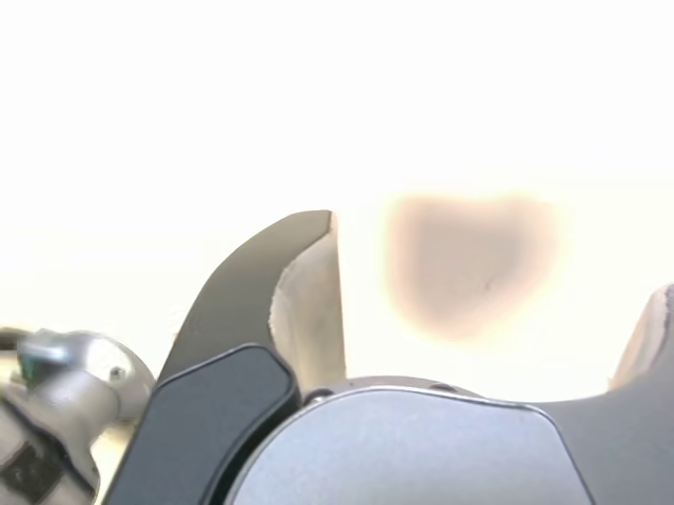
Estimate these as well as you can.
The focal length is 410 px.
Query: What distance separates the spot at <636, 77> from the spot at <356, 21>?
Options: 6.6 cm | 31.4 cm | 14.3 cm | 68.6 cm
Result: 14.3 cm
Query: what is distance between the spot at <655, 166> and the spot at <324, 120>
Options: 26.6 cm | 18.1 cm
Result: 18.1 cm
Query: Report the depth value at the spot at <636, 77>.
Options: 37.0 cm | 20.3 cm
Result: 20.3 cm
